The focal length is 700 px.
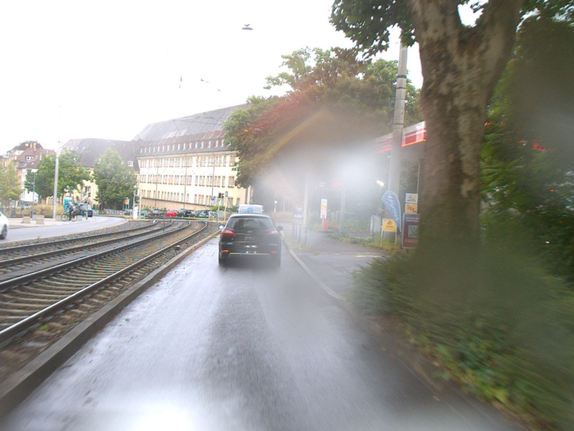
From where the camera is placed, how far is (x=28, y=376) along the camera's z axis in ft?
19.0

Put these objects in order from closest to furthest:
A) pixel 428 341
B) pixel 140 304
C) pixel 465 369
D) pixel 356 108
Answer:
pixel 465 369 → pixel 428 341 → pixel 140 304 → pixel 356 108

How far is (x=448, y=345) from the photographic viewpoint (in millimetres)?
6180

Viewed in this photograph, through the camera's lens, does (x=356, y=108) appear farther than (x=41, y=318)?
Yes

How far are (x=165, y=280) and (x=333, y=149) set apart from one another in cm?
2948

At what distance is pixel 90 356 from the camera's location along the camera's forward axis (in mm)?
7149

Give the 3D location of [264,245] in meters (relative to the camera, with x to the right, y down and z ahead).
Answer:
(-0.63, 0.78, 19.23)

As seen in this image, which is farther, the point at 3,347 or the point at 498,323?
the point at 3,347

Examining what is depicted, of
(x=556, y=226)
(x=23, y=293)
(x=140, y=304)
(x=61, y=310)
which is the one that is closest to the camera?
(x=61, y=310)

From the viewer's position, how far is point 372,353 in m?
7.55

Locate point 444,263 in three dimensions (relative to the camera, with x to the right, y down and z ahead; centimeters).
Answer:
(186, 54, 842)

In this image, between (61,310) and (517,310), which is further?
(61,310)

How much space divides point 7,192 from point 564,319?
7845 cm

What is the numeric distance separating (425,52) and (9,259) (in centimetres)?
1504

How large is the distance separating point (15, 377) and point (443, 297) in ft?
13.3

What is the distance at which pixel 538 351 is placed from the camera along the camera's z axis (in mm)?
5236

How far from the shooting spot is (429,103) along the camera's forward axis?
9.24m

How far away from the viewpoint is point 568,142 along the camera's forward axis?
42.4 feet

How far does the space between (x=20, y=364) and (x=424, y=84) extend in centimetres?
592

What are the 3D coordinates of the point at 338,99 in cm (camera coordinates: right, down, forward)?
(433, -921, 5892)

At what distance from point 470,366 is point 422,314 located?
124 cm

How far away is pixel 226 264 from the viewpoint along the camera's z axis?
19.3m

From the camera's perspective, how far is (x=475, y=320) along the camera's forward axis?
6354 millimetres
